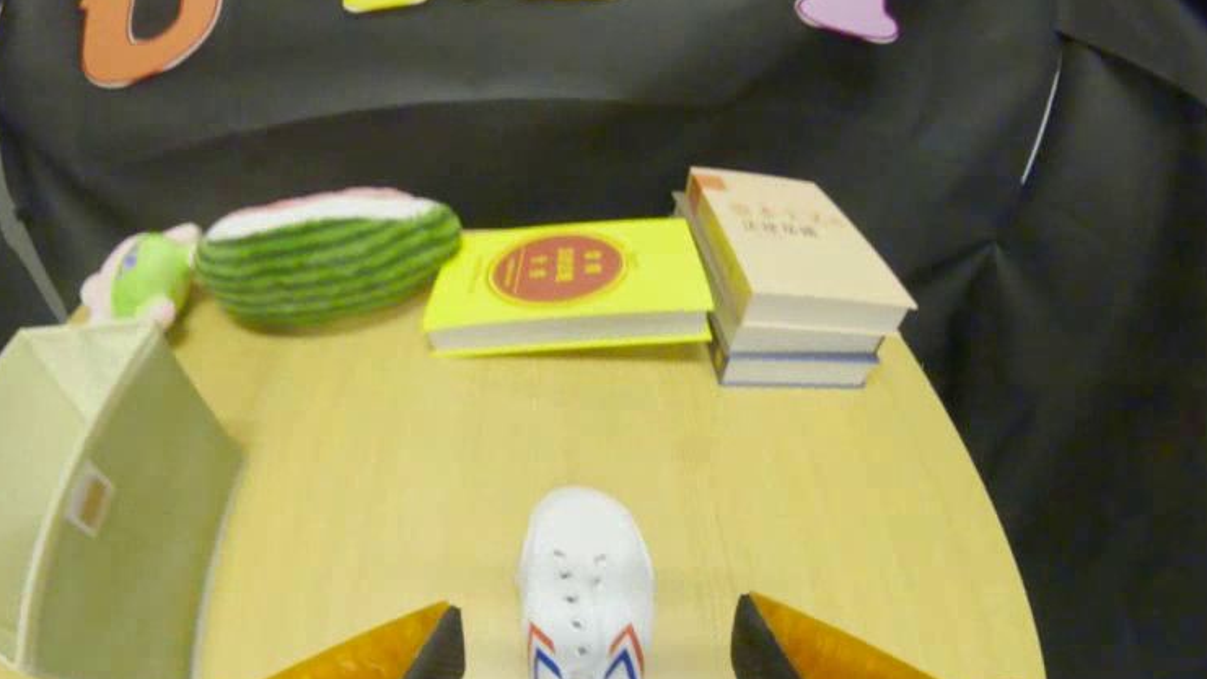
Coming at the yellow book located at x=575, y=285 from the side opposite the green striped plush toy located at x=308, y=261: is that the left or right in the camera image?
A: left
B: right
B
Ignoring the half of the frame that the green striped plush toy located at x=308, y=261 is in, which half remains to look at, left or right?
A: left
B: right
B
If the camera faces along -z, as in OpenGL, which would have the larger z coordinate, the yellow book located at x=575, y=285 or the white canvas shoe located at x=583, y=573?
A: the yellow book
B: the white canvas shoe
B
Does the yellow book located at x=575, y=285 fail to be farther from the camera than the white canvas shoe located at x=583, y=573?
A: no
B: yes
A
